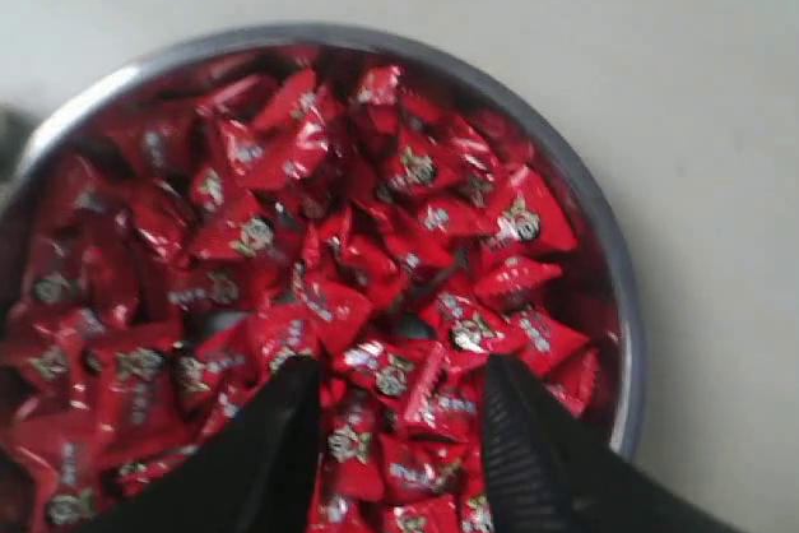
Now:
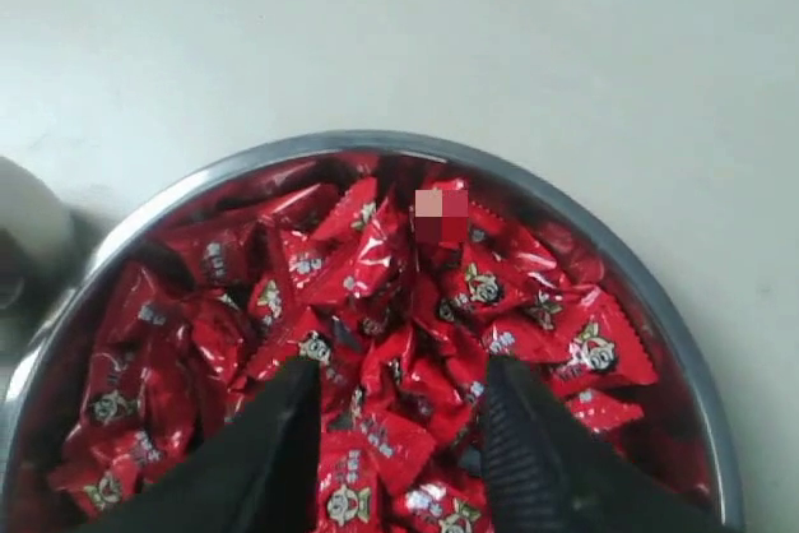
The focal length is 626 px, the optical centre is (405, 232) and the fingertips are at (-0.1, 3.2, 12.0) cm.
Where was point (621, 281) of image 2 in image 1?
[548, 161]
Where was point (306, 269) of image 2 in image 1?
[246, 157]
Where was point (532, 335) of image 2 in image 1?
[464, 212]
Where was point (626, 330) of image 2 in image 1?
[550, 204]
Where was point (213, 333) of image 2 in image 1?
[154, 218]
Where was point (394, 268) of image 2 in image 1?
[333, 154]
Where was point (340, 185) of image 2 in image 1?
[278, 76]
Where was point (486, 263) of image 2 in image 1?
[422, 147]
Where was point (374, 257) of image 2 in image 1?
[313, 144]
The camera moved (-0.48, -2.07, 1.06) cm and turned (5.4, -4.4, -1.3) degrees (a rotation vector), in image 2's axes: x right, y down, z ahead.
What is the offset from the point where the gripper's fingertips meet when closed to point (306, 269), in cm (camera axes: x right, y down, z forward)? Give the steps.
Same point in image 1: (246, 157)
Lens distortion: small
Corrected for the turn = (246, 157) rotated by (-5.4, 4.4, 1.3) degrees = (298, 214)
Shift in y = 214 − 269 = -55 px
Pixels from centre = 214 − 232 = -18 px
Depth = (focal length × move down − pixels from centre × move ahead) ÷ shift = (626 × (-2.07) − (-18) × 1.06) ÷ (-55) = (-1295.82 − (-19.08)) ÷ (-55) = -1276.74 ÷ (-55) = 23.2 cm
Right of the camera = (x − centre x) × depth ÷ focal length = (306 − 405) × 23.2 ÷ 626 = -3.7 cm
Down from the camera = (y − centre y) × depth ÷ focal length = (269 − 232) × 23.2 ÷ 626 = 1.4 cm
From the fingertips = (right, down, depth) − fingertips = (-3.7, 1.4, 23.2) − (-0.1, 3.2, 12.0) = (-3.6, -1.8, 11.2) cm
If I closed now, would that point be between the fingertips? no
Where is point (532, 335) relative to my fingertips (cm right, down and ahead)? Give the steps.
Same point in image 1: (464, 212)
Lens distortion: small
Corrected for the turn = (464, 212) rotated by (-5.4, 4.4, 1.3) degrees = (513, 273)
Shift in y = 273 − 335 = -62 px
Pixels from centre = 273 − 232 = 41 px
Depth = (focal length × move down − pixels from centre × move ahead) ÷ shift = (626 × (-2.07) − 41 × 1.06) ÷ (-62) = (-1295.82 − 43.46) ÷ (-62) = -1339.28 ÷ (-62) = 21.6 cm
Right of the camera = (x − centre x) × depth ÷ focal length = (532 − 405) × 21.6 ÷ 626 = 4.4 cm
Down from the camera = (y − centre y) × depth ÷ focal length = (335 − 232) × 21.6 ÷ 626 = 3.6 cm
From the fingertips = (right, down, depth) − fingertips = (4.4, 3.6, 21.6) − (-0.1, 3.2, 12.0) = (4.5, 0.4, 9.6) cm
If I closed now, would that point be between the fingertips? no
